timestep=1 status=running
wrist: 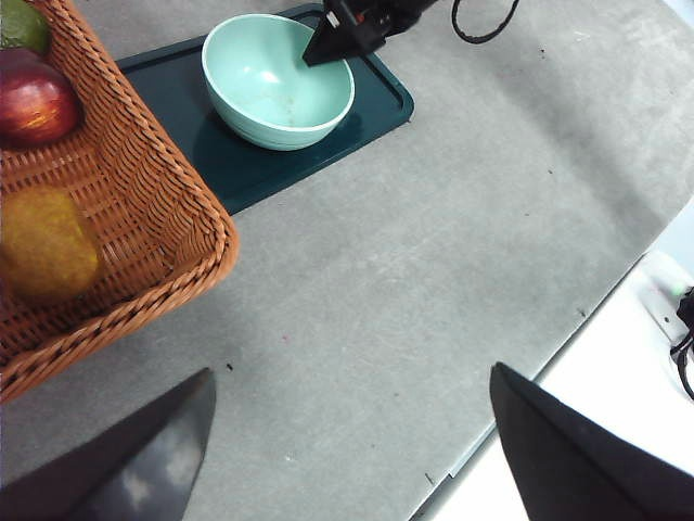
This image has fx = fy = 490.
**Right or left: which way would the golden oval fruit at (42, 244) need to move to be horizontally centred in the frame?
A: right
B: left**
A

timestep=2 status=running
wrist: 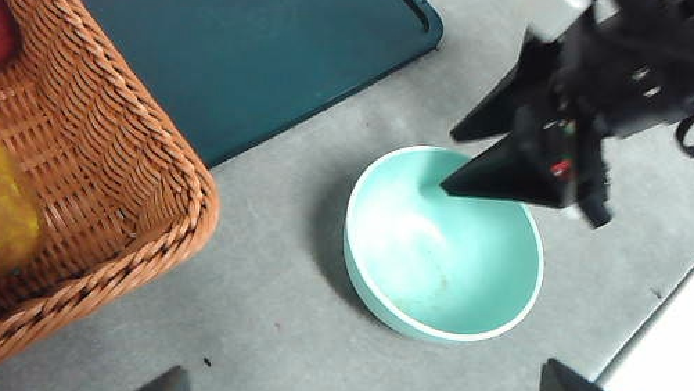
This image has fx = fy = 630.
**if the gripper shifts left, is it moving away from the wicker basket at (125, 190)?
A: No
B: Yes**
A

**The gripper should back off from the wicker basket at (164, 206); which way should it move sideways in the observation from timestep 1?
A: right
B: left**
A

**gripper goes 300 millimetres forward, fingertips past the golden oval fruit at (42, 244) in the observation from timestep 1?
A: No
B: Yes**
B

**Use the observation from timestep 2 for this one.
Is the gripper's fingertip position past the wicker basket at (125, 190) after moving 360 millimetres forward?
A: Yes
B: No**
A

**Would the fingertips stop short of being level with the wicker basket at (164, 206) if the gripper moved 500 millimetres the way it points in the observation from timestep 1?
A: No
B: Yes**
A

